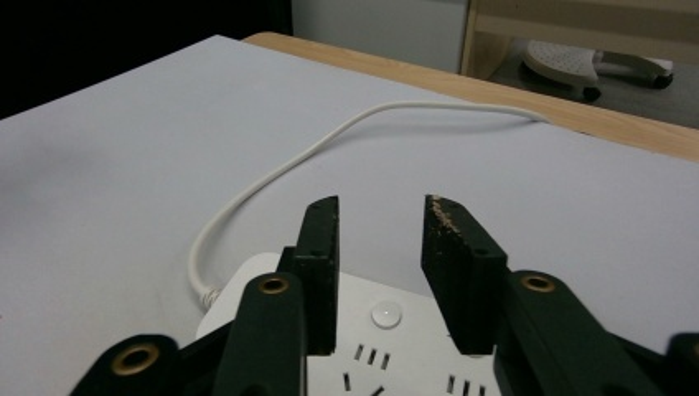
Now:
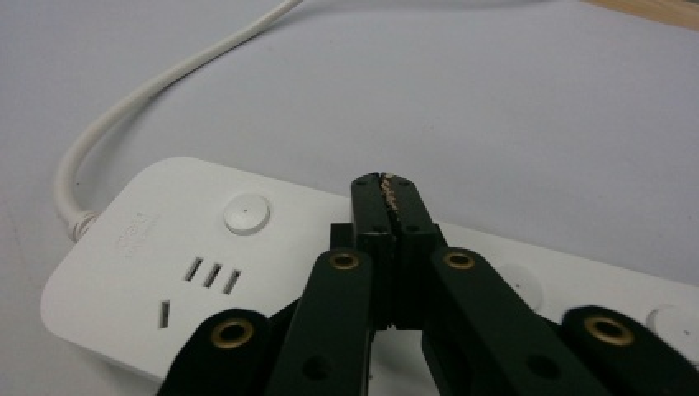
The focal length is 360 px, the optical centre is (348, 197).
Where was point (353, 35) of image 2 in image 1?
[379, 157]
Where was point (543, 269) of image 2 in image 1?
hidden
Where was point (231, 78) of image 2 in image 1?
[292, 191]
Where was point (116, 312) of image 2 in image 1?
hidden
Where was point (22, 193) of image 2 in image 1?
[160, 272]
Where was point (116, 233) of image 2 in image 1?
[233, 303]
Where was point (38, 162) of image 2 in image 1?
[168, 251]
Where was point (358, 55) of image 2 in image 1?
[382, 173]
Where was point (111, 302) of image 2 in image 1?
hidden
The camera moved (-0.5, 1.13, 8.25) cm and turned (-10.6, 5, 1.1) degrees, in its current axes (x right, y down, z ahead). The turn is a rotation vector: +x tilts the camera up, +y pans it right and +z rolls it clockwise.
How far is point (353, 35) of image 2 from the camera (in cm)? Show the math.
Match in image 1: (379, 157)
Lens distortion: small
Without the rotation = (379, 157) rotated by (10.6, -5, -1.1) degrees = (347, 87)
Parallax in y = 87 - 35 = 52 px
Pixels from centre = 87 - 197 = -110 px
Depth = (focal length · move down - pixels from centre · move ahead) / parallax = (360 · 1.13 - (-110) · 8.25) / 52 = (406.8 - (-907.5)) / 52 = 1314.3 / 52 = 25.3 cm
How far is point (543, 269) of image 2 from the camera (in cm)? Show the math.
Match in image 1: hidden, so can't triangulate
Depth ≈ 10.6 cm
